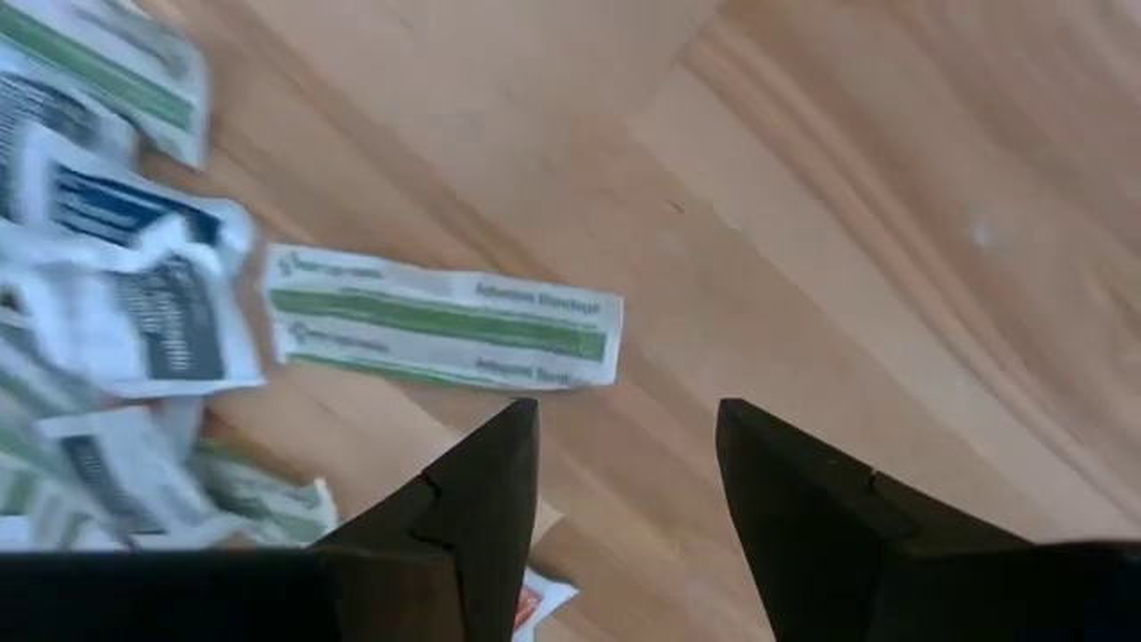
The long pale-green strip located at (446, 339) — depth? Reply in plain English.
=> Measured from the camera, the long pale-green strip located at (446, 339) is 144 millimeters away.
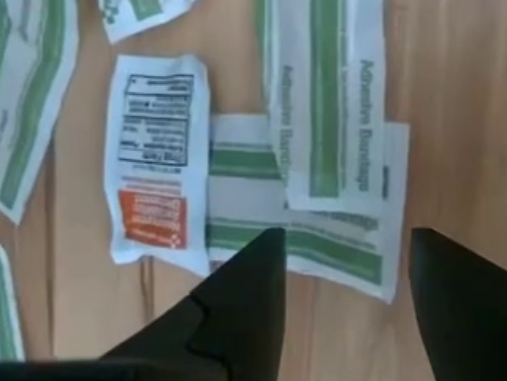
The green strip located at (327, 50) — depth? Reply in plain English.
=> Measured from the camera, the green strip located at (327, 50) is 124 millimeters away.
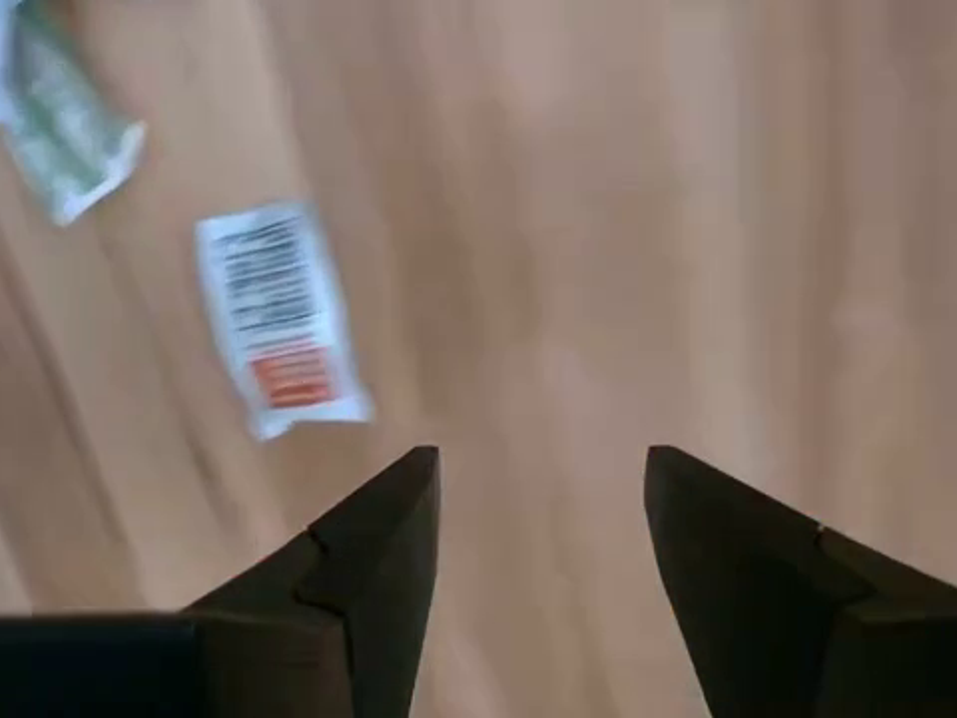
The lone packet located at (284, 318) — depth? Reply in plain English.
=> Measured from the camera, the lone packet located at (284, 318) is 168 millimeters away.
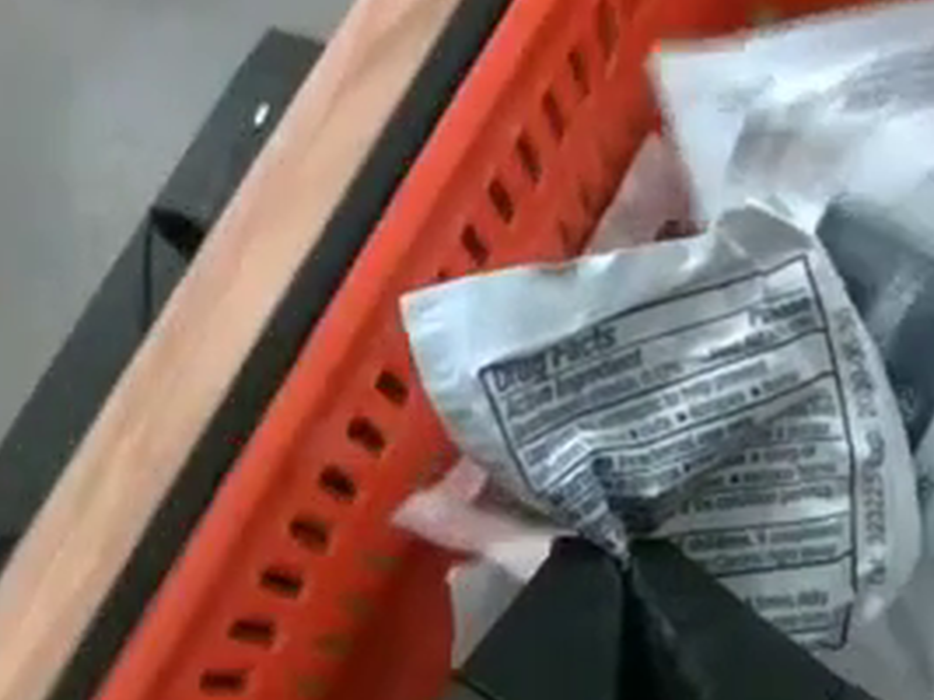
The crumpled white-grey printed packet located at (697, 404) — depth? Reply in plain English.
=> Measured from the camera, the crumpled white-grey printed packet located at (697, 404) is 99 millimeters away.
